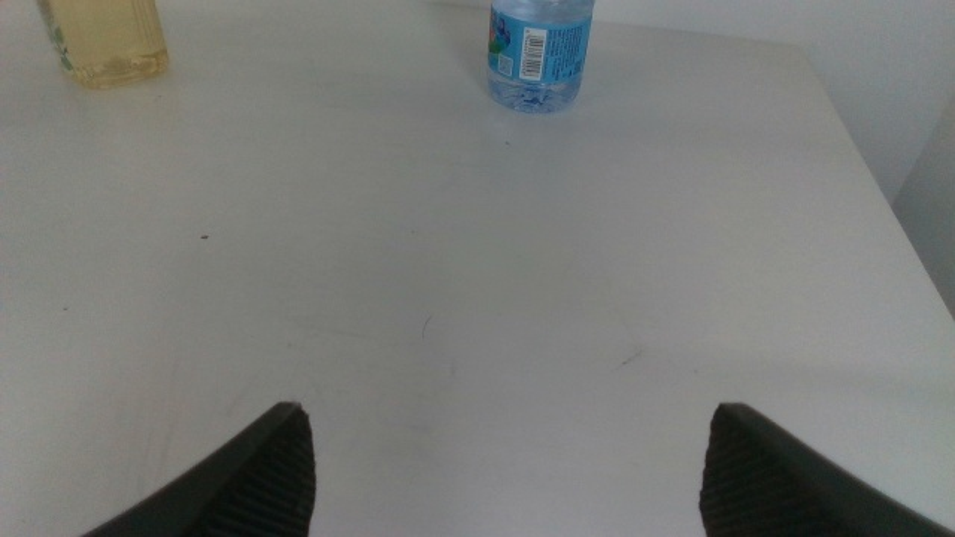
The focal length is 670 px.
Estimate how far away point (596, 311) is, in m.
0.327
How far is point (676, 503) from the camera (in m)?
0.254
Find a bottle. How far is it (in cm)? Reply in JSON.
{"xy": [539, 35], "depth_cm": 43.5}
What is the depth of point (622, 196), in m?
0.402
